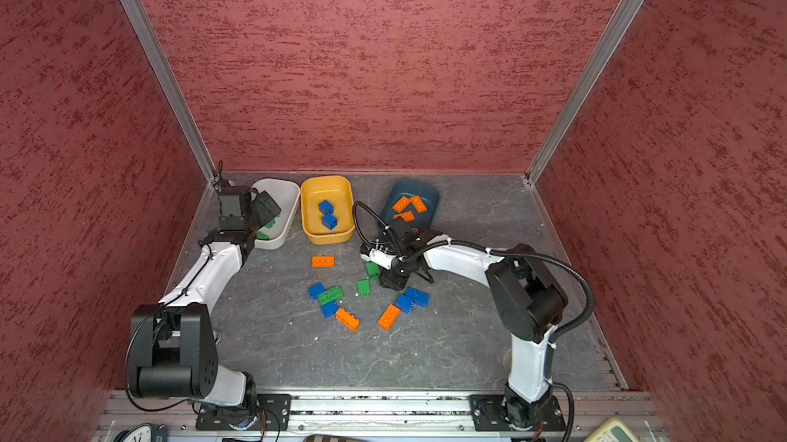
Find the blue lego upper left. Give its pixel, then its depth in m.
(326, 207), 1.117 m
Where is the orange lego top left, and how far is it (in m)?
(316, 261), 0.996 m
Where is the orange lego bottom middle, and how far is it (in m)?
(386, 321), 0.888 m
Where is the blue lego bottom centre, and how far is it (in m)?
(329, 221), 1.072 m
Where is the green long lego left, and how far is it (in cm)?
(334, 294), 92.2 cm
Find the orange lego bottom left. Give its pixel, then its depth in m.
(349, 319), 0.870 m
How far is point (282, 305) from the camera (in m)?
0.918
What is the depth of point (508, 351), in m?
0.848
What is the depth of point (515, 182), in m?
1.228
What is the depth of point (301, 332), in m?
0.871
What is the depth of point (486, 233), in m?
1.079
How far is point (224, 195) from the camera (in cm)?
67.6
